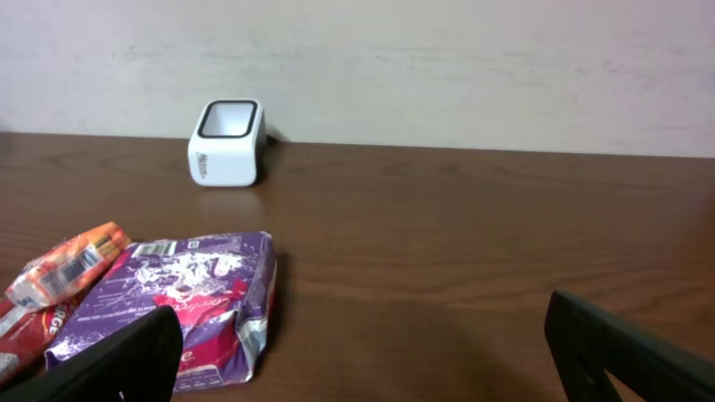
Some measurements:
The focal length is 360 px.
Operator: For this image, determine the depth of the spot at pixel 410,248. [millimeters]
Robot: Roughly 375 millimeters.
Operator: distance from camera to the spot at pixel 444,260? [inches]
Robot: The camera is 14.1 inches from the spot at pixel 444,260.
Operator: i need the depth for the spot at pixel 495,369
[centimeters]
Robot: Its depth is about 25.8 centimeters.
